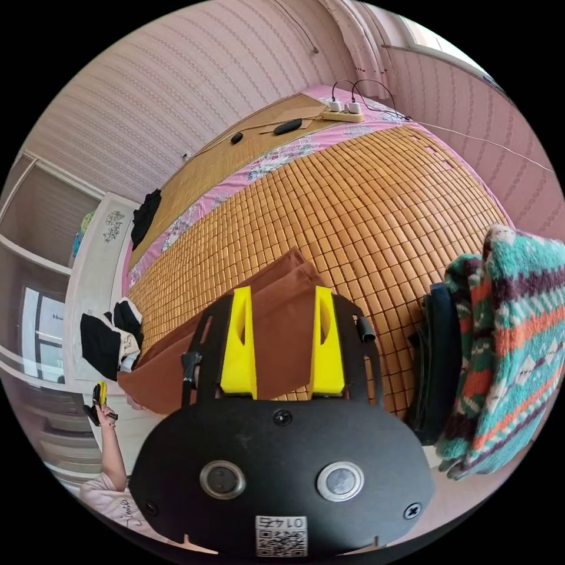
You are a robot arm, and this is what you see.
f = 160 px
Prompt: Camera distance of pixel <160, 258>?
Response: Roughly 24.0 in.

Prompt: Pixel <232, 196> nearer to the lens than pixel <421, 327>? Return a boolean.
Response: False

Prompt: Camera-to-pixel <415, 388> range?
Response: Roughly 6.6 in.

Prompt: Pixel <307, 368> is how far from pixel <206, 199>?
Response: Roughly 25.6 in.

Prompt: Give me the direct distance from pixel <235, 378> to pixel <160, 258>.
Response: Roughly 30.6 in.

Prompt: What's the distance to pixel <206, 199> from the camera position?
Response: Roughly 21.5 in.

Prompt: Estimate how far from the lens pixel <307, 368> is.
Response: Roughly 9.9 in.

